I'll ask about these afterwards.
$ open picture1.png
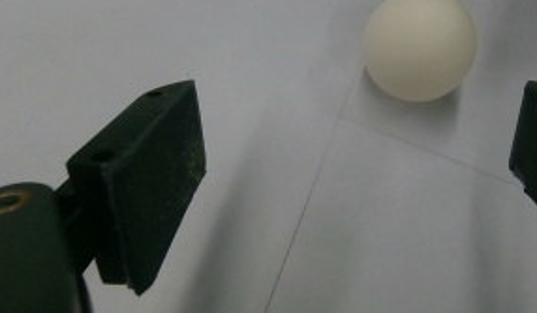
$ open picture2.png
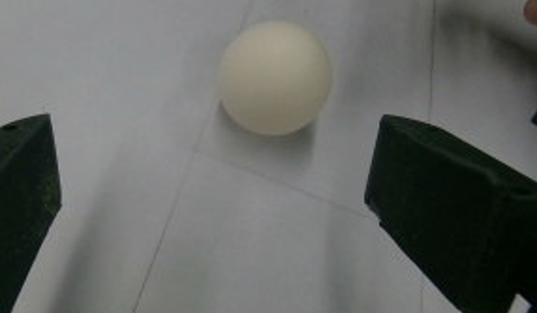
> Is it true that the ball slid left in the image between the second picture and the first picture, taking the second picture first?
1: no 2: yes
1
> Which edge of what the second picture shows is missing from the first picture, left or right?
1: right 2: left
1
